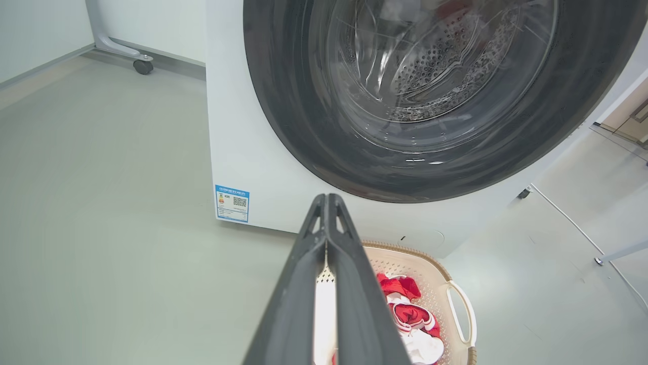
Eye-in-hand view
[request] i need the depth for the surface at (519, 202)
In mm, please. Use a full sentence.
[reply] Relative to the camera, the surface at (519, 202) sits at a depth of 1039 millimeters.
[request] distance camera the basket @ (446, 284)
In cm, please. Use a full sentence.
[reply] The estimated depth of the basket @ (446, 284) from the camera is 48 centimeters.
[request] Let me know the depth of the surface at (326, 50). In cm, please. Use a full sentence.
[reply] The range from the camera to the surface at (326, 50) is 31 centimeters.
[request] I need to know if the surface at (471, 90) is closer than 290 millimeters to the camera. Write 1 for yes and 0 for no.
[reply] 0
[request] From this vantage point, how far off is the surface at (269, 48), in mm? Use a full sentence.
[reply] The camera sees the surface at (269, 48) at a depth of 282 millimeters.
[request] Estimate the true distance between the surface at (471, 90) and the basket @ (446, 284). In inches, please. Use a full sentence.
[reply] A straight line from the surface at (471, 90) to the basket @ (446, 284) would be 14 inches long.
